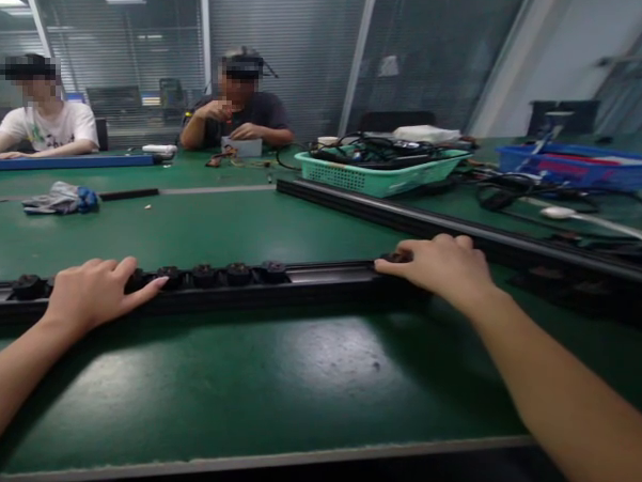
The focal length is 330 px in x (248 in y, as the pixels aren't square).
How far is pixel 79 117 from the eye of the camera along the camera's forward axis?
1386 mm

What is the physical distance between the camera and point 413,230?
71.2 centimetres

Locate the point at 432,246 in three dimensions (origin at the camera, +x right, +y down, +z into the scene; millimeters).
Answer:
(112, 9, 417)

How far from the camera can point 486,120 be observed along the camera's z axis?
130.66 inches

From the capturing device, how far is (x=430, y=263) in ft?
1.308

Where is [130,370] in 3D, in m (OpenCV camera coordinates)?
(-0.184, 0.173, 0.286)

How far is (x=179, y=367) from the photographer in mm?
308

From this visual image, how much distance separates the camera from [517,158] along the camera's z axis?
3.971 ft

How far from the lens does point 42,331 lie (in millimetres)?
249

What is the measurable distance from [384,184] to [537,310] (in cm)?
47.8

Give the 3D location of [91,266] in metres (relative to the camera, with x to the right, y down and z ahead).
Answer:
(-0.248, 0.037, 0.311)

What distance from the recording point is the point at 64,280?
11.47 inches

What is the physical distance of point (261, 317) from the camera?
0.389 meters
